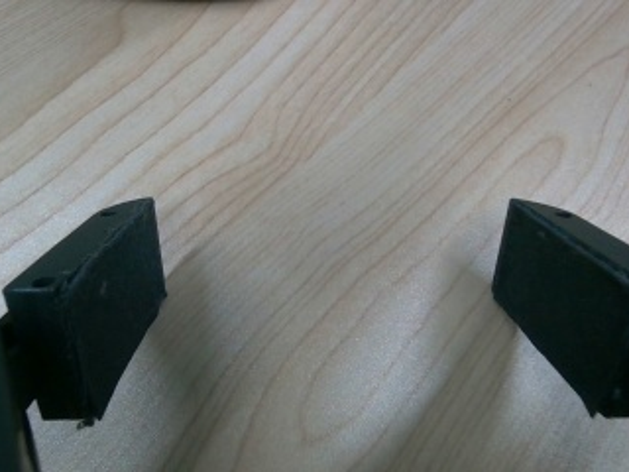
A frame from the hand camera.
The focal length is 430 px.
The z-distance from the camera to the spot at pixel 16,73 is 4.9 in.
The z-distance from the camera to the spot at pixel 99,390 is 2.6 in.
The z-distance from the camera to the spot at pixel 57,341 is 2.3 in.
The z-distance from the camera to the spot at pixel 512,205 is 3.3 in.
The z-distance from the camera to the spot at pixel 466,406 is 3.6 in.
